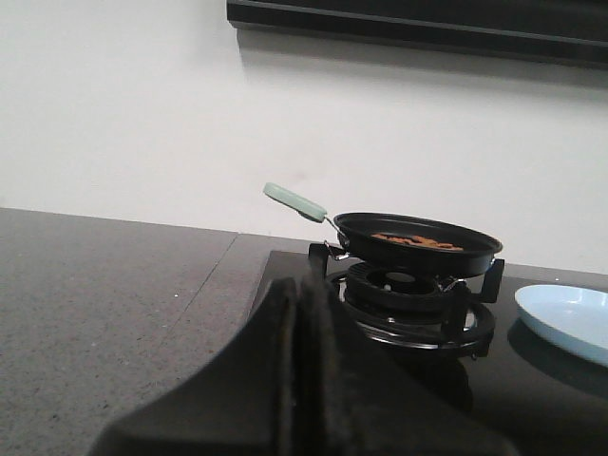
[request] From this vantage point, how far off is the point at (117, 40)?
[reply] 69.5 centimetres
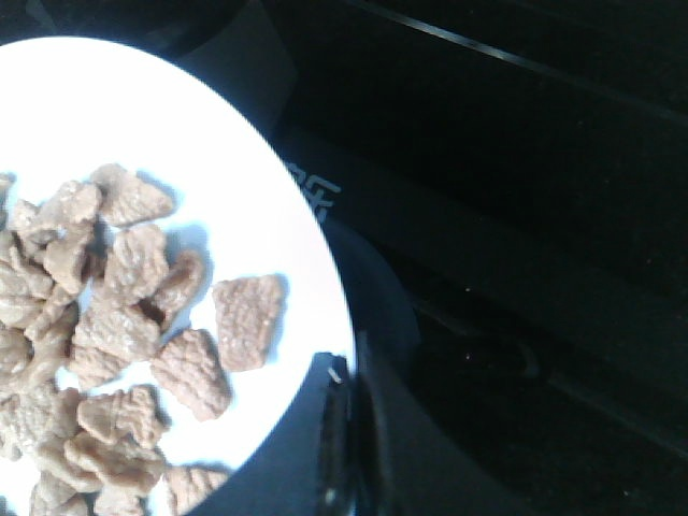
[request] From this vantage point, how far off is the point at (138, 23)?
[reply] 23.3 centimetres
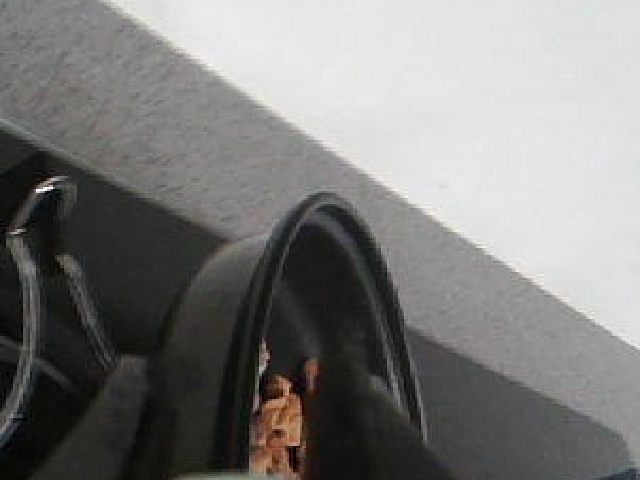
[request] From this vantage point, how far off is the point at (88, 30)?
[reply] 45.3 centimetres
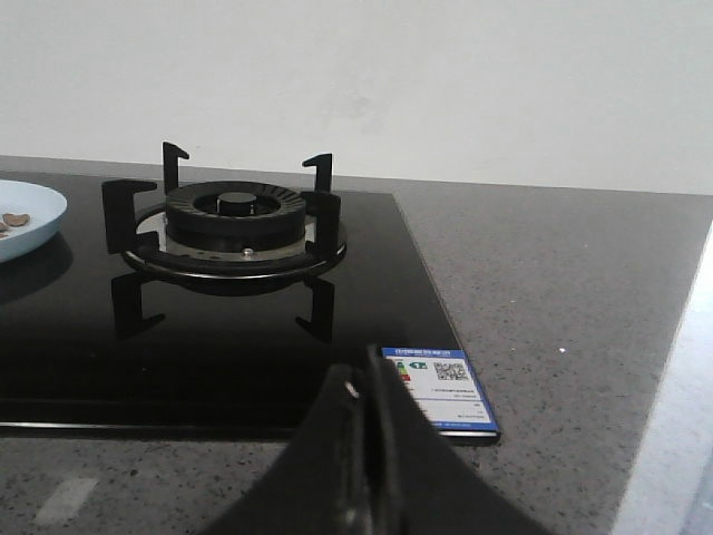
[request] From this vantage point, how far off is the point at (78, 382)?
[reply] 25.6 centimetres
